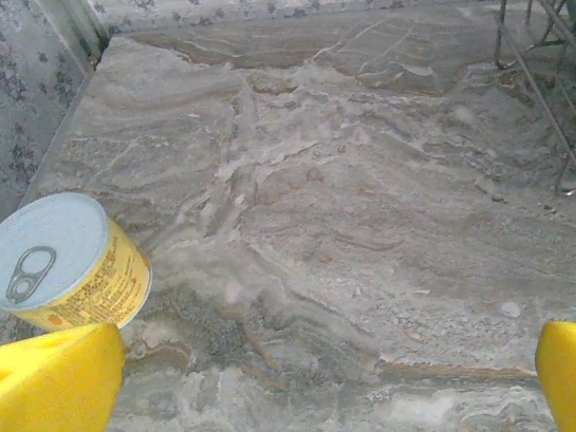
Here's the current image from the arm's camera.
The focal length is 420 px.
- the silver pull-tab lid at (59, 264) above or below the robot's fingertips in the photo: above
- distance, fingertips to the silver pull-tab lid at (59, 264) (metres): 0.203
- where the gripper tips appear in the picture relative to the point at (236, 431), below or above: above
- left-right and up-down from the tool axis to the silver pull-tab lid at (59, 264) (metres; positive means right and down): -0.151, 0.065
